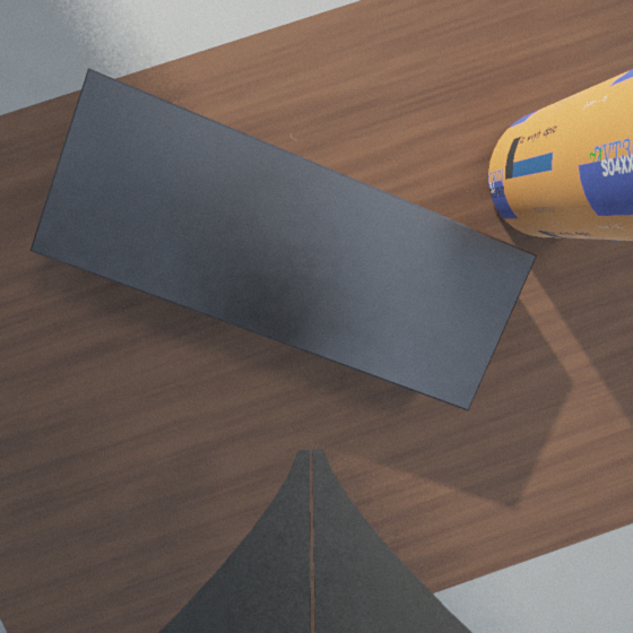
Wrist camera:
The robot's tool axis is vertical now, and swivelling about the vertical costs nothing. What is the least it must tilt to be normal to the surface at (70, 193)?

around 0°

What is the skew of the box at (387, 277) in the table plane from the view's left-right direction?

around 21°

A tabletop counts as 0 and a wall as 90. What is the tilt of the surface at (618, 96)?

around 90°

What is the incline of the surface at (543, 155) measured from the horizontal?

around 90°

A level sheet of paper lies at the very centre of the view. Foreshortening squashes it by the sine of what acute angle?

around 79°

